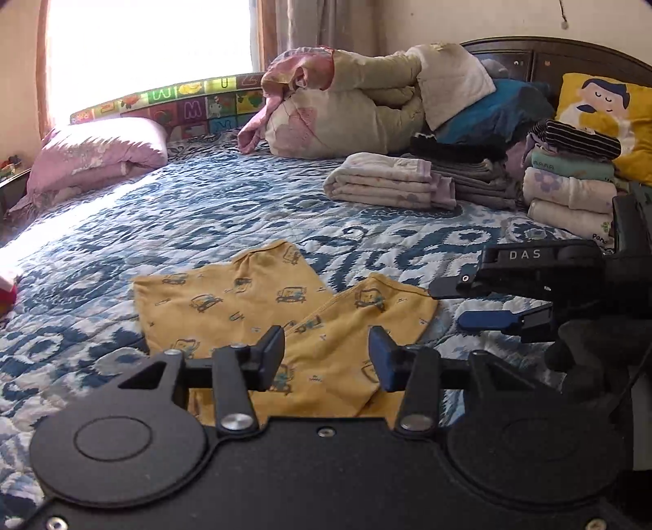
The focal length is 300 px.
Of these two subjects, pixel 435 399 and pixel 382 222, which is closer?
pixel 435 399

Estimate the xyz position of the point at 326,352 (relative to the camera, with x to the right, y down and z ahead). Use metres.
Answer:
(-0.001, 0.073, 0.241)

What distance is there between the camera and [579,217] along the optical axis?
421mm

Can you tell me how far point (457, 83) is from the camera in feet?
2.783

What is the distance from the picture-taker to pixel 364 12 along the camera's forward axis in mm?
1520

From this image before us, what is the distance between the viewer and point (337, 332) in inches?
10.26

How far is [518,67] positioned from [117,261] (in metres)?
1.420

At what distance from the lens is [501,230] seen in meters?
0.444

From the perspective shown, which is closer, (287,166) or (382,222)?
(382,222)

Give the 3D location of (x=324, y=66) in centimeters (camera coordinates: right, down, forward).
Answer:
(-0.8, -56.2, 73.9)

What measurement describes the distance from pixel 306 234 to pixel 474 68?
890 millimetres

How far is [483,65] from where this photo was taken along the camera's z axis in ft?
2.548

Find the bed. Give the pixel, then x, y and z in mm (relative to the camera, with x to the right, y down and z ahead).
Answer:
(183, 212), at (-298, -104, 573)

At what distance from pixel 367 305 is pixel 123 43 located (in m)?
1.990

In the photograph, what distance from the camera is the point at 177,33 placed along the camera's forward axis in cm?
125.7

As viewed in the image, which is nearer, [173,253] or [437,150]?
[173,253]

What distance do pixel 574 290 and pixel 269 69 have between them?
39.64 inches

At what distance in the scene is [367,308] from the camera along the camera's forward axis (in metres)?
0.290
